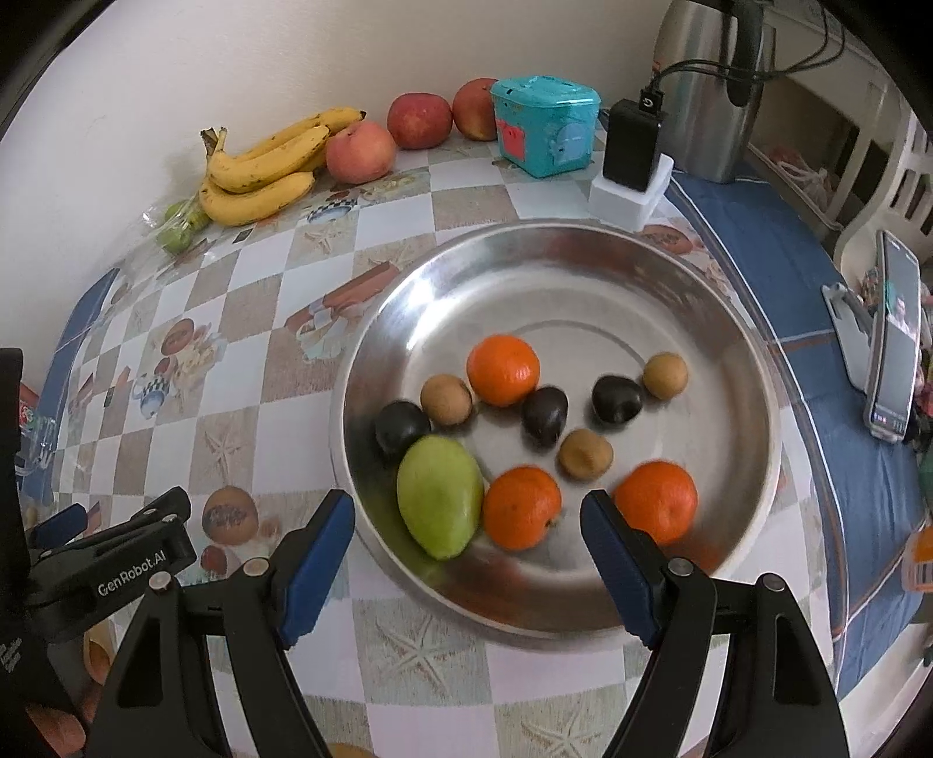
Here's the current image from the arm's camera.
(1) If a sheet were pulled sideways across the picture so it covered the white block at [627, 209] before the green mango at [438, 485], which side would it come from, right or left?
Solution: Right
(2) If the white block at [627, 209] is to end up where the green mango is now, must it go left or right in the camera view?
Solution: Left
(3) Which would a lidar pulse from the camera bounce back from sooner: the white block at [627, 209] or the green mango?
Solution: The green mango
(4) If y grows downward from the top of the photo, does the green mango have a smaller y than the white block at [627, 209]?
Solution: No
